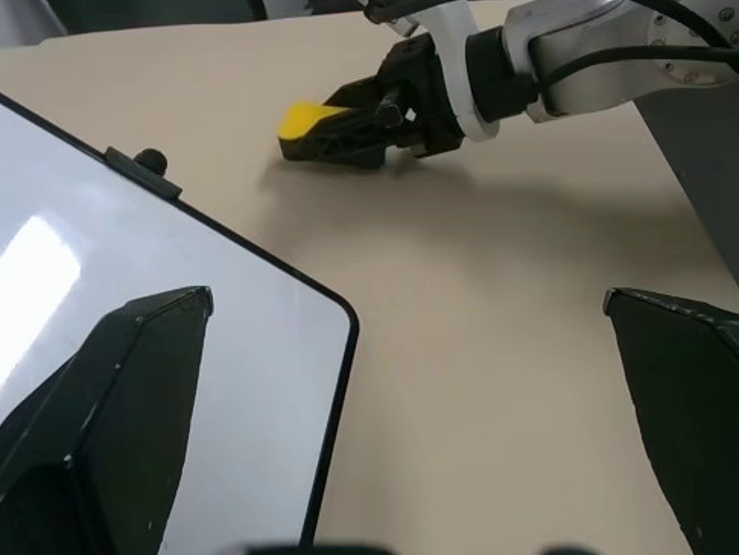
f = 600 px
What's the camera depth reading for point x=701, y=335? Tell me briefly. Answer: Estimated at 77 mm.
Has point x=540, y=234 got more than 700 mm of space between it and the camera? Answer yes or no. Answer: no
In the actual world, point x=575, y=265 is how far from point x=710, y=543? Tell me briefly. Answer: About 227 mm.
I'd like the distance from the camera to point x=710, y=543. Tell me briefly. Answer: 75 mm or so.
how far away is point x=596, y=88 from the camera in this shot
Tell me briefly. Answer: I'd estimate 282 mm.
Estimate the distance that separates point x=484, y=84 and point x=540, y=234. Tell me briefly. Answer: Somewhere around 81 mm.
